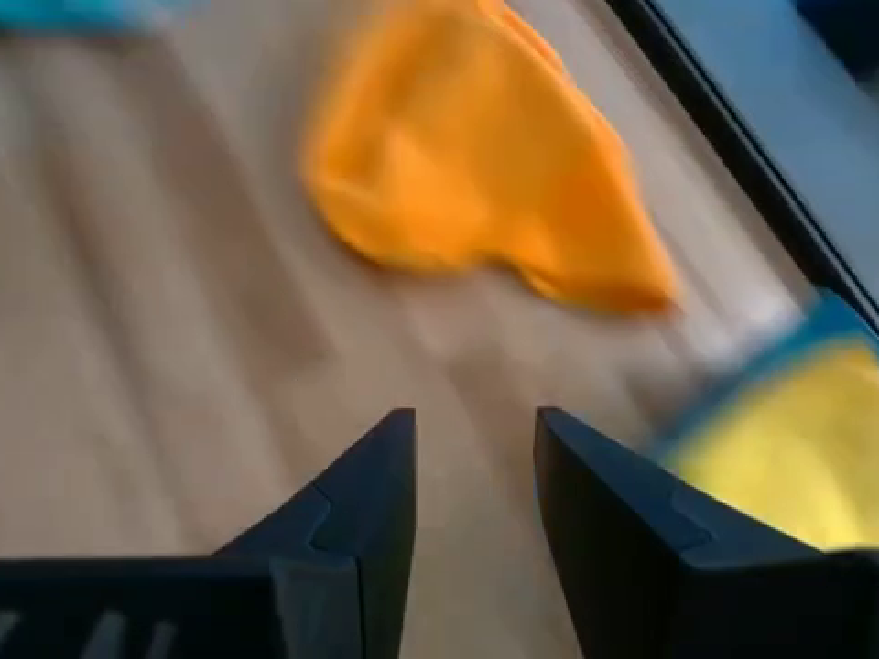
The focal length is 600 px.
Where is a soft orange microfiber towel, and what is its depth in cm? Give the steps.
Position in the image: (466, 171)
Edges: (320, 107), (630, 171)
Apparent size = √((630 - 320)² + (171 - 107)²) = 317 px
Actual size ≈ 17.4 cm
Distance from the camera = focal length · actual size / apparent size = 600 · 17.4 / 317 = 32.9 cm
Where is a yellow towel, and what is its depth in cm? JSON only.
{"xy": [824, 456], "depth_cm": 28.8}
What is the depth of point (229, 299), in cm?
27.3
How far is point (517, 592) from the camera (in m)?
0.261
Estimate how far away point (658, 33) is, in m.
0.449
